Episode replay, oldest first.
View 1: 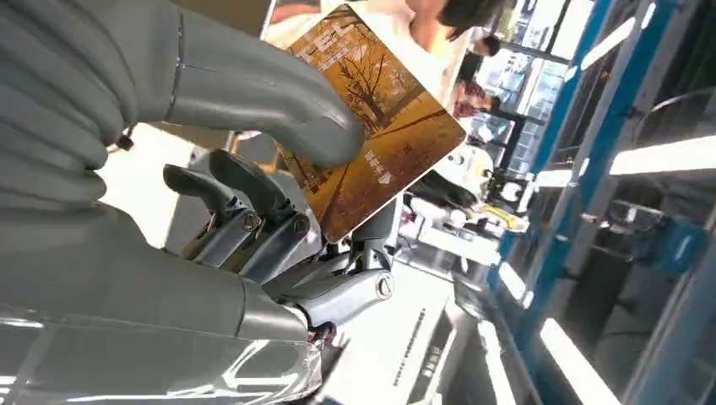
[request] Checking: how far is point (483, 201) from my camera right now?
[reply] 1.84 m.
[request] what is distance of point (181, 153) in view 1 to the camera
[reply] 0.60 m.
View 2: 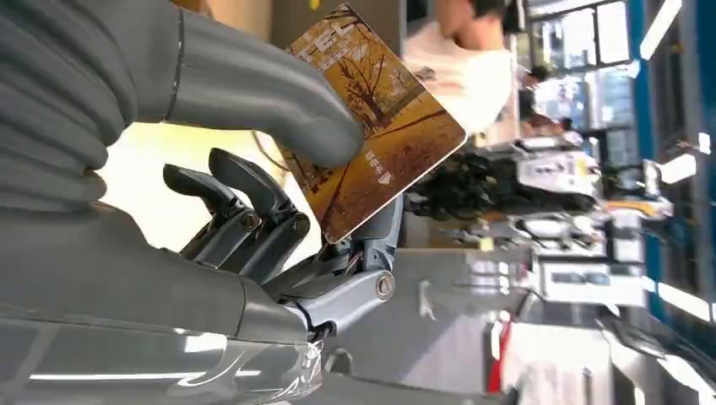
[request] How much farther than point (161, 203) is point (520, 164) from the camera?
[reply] 1.35 m.
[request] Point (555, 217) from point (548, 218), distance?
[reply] 0.03 m.
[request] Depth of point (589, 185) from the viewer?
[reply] 1.65 m.
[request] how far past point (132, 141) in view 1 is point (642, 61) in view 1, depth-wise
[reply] 2.69 m.
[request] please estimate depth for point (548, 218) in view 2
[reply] 1.69 m.
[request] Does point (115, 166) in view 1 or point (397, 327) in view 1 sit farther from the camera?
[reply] Point (397, 327) in view 1.
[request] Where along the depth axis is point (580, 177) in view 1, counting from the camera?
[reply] 3.59 m.
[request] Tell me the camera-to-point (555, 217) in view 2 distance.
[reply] 1.68 m.
